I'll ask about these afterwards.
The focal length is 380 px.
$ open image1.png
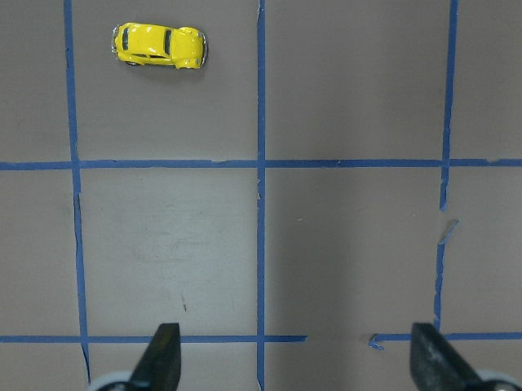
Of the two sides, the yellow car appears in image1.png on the left.
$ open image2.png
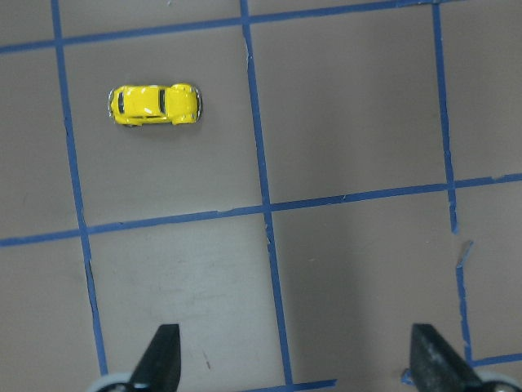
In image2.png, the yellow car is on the left.
